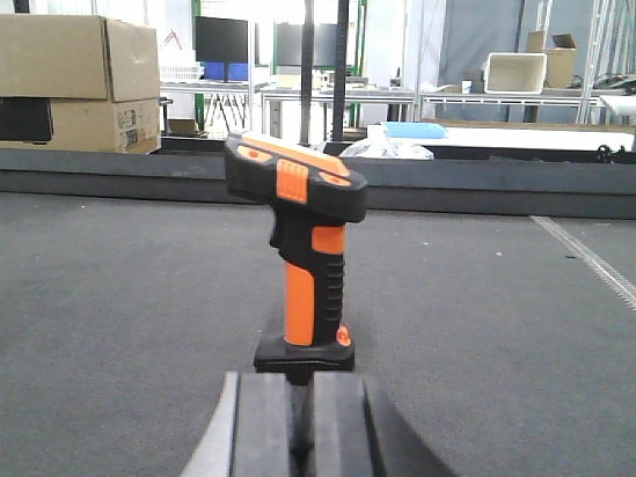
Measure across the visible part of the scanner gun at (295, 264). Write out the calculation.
Actual span: about 16.2 cm
Edges: (295, 145), (295, 362)
Span in the image = 362 - 145 = 217 px
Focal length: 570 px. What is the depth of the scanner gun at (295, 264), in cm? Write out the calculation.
Distance = focal length * actual span / span in the image = 570 * 16.2 / 217 = 42.6 cm
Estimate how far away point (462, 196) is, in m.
0.942
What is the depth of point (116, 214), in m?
0.905
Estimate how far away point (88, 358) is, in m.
0.481
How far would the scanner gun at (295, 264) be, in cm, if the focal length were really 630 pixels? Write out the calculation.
Distance = focal length * actual span / span in the image = 630 * 16.2 / 217 = 47.0 cm
